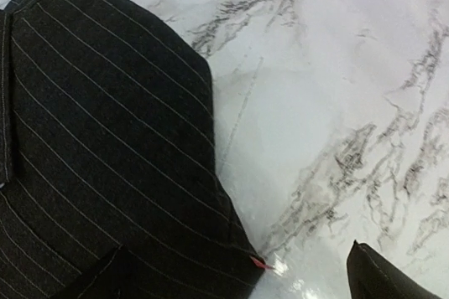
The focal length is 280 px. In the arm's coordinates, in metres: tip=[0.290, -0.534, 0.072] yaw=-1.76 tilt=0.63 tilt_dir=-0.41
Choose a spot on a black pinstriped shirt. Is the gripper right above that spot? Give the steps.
Black pinstriped shirt: pixel (112, 217)
Spot straight below the gripper: (231, 246)
Error right in the image ~ -0.051 m
Error up in the image ~ 0.015 m
Image right, in the arm's axes = (cos(yaw), sin(yaw)) = (cos(-1.76), sin(-1.76)) = (-0.188, -0.982)
Image up, in the arm's axes = (-sin(yaw), cos(yaw)) = (0.982, -0.188)
Move = error right * image right + error up * image up = -0.051 * (-0.188, -0.982) + 0.015 * (0.982, -0.188) = (0.024, 0.047) m
Goal = tip + move = (0.290, -0.534) + (0.024, 0.047) = (0.314, -0.487) m
Length of the move = sqrt(0.024**2 + 0.047**2) = 0.053 m
Lined up (within 0.02 m)? 0.053 >= 0.02, so no
